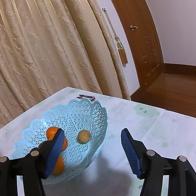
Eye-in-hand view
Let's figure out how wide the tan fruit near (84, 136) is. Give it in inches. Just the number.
1.0

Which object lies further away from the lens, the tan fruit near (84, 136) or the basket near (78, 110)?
basket

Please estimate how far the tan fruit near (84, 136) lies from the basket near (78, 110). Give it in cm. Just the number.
8.2

